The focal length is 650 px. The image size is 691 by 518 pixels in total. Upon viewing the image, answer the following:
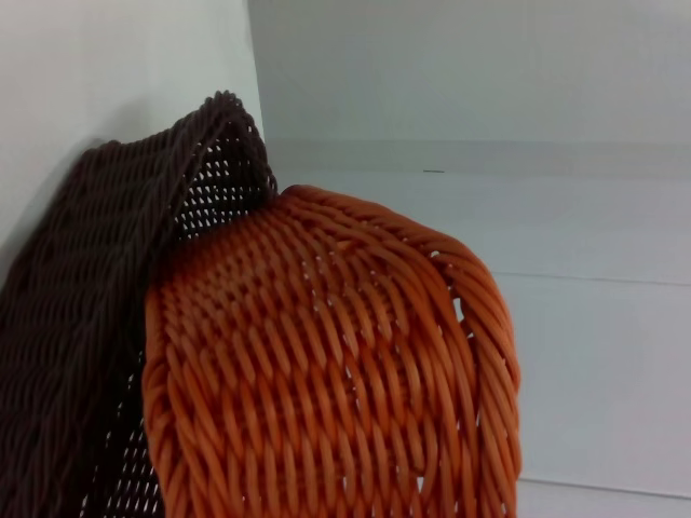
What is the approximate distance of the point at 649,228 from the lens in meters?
0.976

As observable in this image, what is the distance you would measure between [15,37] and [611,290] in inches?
30.00

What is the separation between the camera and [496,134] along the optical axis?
3.752 feet

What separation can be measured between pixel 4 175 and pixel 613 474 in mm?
597

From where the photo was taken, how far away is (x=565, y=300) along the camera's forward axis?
0.866 m

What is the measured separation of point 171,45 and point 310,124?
2.410 feet

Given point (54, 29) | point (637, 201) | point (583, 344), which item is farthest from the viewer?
point (637, 201)

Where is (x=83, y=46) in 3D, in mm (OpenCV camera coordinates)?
(-161, -128, 395)

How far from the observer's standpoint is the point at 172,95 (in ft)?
1.659

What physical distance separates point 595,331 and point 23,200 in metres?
0.675

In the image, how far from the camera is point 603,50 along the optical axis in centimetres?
101.0

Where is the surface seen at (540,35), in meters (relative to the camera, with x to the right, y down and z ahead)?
(0.290, -0.349, 1.020)

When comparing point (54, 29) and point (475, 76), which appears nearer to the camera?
point (54, 29)

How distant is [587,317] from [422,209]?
1.098 feet

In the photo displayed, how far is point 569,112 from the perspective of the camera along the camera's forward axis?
1.086m

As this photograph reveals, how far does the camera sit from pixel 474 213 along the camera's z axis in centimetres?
105.1

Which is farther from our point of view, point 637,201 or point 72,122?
point 637,201

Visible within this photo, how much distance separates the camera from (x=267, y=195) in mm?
451

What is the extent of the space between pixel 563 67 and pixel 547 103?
6.4 cm

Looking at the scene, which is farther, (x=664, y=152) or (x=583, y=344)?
(x=664, y=152)

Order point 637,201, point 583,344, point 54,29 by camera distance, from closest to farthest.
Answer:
1. point 54,29
2. point 583,344
3. point 637,201

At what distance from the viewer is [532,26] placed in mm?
1015

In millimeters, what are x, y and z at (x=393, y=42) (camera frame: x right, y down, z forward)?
(67, -361, 1086)
